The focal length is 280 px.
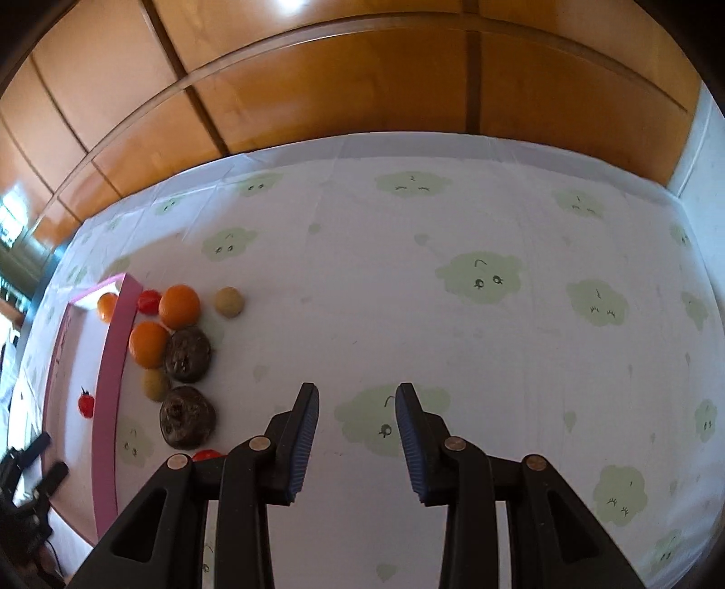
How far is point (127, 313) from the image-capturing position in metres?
0.22

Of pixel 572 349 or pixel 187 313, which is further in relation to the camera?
pixel 187 313

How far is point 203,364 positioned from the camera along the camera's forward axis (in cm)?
18.0

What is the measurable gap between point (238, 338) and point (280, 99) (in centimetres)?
31.9

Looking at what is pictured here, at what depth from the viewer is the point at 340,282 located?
0.20 meters

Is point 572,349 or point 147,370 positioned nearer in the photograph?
point 572,349

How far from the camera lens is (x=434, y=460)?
2.88 inches

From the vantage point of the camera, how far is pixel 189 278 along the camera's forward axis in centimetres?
24.2

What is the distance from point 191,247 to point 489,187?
0.32m

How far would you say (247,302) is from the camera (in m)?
0.21

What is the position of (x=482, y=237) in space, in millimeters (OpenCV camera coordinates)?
(101, -64, 202)

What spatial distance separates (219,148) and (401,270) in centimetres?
39.5

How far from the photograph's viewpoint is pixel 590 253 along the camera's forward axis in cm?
17.6

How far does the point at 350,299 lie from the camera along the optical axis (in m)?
0.20

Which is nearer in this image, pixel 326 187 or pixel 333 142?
pixel 326 187

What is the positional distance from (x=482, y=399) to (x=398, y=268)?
110 mm

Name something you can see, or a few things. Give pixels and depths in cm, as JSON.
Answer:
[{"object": "counter", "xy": [453, 281], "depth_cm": 18.9}]

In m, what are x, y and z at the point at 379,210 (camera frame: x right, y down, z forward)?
(0.020, -0.093, 0.232)
